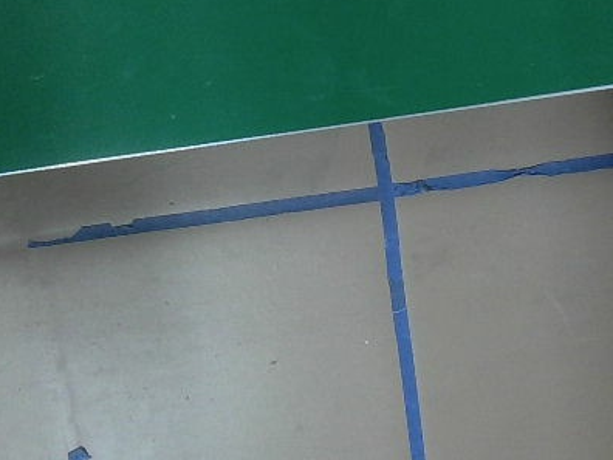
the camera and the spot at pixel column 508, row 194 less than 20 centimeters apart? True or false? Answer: false
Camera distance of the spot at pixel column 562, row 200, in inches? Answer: 19.1 inches
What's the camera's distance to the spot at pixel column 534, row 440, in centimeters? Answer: 51.4 centimeters
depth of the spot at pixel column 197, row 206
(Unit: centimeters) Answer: 50.0 centimeters
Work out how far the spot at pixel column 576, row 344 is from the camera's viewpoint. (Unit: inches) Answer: 19.7 inches
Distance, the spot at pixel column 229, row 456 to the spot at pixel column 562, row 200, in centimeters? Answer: 30.1 centimeters
